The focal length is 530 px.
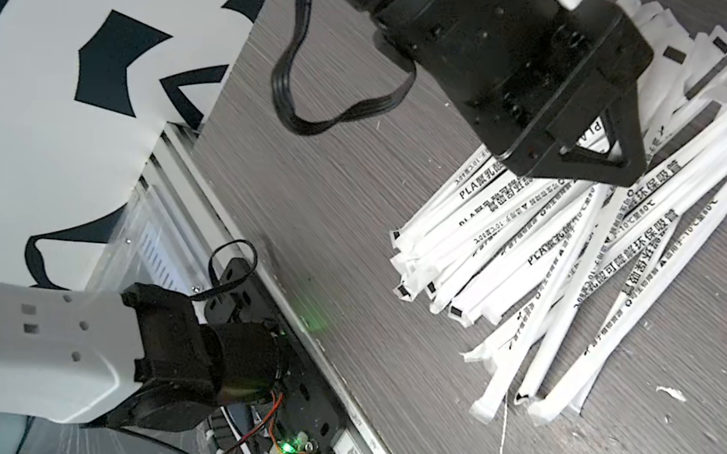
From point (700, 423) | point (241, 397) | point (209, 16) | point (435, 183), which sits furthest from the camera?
point (209, 16)

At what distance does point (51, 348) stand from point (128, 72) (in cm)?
35.9

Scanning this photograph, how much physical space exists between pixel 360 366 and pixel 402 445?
66mm

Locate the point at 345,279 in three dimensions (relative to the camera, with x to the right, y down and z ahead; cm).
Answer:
(-1.0, 4.1, 45.3)

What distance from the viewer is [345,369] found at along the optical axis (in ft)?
1.451

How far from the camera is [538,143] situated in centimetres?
19.0

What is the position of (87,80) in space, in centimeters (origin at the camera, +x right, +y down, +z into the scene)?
(-26.9, -13.9, 61.1)

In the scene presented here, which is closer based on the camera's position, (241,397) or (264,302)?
(241,397)

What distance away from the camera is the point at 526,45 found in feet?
0.640

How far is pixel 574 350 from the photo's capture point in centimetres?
30.9

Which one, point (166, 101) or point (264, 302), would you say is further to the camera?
point (166, 101)

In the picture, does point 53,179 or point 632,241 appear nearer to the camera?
point 632,241

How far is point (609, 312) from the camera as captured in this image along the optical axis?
11.48 inches

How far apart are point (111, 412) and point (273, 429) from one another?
126mm

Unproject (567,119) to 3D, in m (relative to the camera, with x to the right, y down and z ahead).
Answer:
(0.077, -0.038, 0.186)

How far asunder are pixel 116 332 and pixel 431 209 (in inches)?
8.59

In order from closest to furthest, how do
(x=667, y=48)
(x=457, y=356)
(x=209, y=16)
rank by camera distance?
1. (x=667, y=48)
2. (x=457, y=356)
3. (x=209, y=16)

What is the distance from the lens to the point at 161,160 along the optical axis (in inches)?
26.55

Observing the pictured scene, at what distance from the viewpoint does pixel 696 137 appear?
26.2cm

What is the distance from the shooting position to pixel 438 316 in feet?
1.261

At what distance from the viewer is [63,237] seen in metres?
0.705

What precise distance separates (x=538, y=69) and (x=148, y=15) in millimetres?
512

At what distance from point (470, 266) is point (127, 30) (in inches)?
17.36
